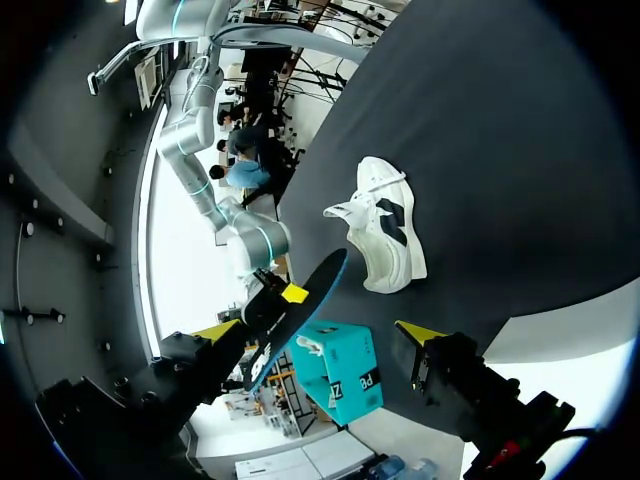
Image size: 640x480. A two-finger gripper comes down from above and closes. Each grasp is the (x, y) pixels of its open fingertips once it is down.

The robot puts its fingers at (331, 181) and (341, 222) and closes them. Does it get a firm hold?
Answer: Yes

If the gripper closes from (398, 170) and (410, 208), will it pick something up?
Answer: No

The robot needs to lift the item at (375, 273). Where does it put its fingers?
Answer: [[343, 194], [347, 229]]

